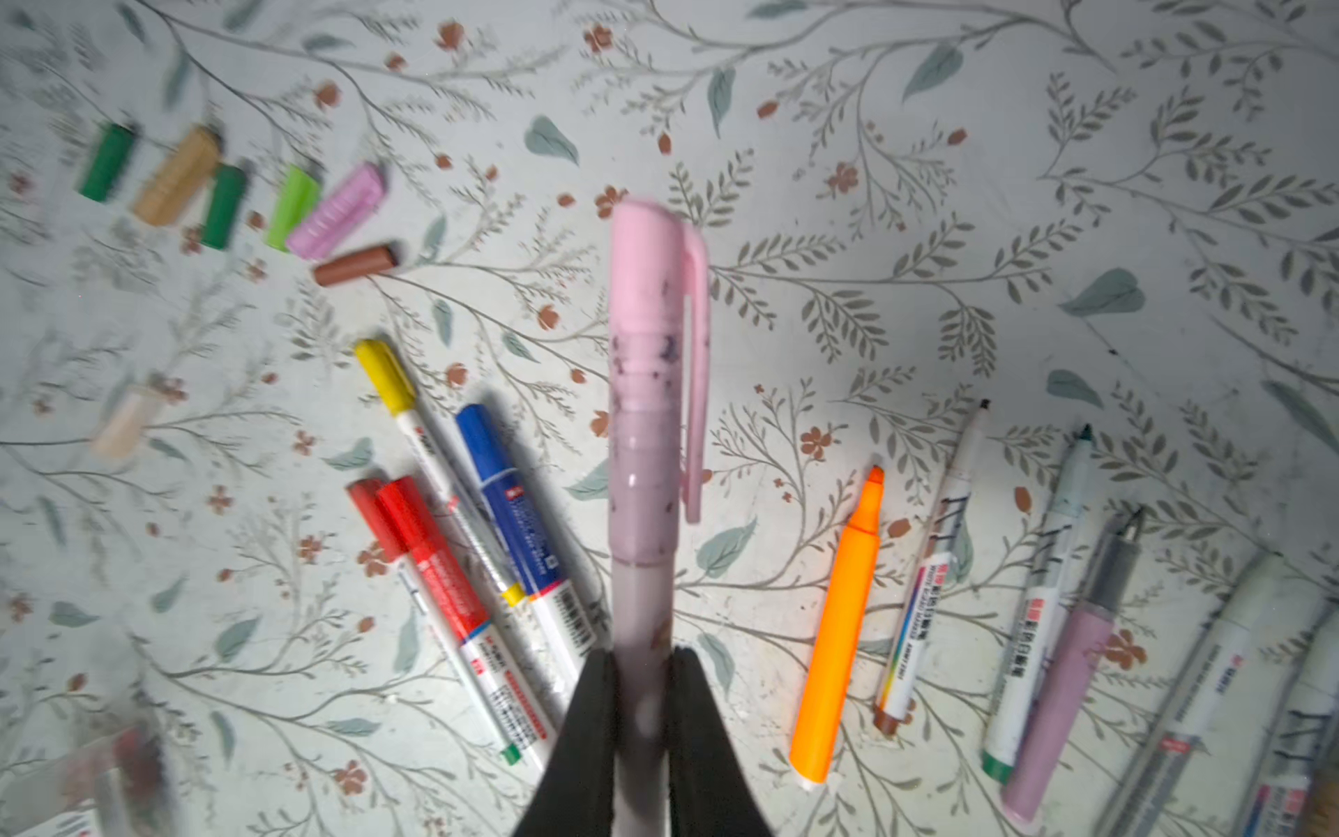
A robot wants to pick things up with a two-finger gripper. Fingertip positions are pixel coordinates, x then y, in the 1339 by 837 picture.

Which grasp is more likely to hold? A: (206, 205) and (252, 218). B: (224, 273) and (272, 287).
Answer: A

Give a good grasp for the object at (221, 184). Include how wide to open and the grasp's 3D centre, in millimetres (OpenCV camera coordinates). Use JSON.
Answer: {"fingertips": [[209, 271], [252, 153]], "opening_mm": 65, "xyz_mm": [-225, -100, 254]}

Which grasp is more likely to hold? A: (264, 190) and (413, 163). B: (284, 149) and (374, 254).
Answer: A

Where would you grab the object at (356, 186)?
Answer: [[259, 253], [400, 164]]

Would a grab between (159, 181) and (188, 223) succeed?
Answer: Yes

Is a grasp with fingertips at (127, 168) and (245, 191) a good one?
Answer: No

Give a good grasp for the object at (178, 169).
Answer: [[140, 240], [229, 118]]

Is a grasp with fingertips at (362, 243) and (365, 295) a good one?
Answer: Yes

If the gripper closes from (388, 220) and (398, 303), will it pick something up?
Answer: Yes

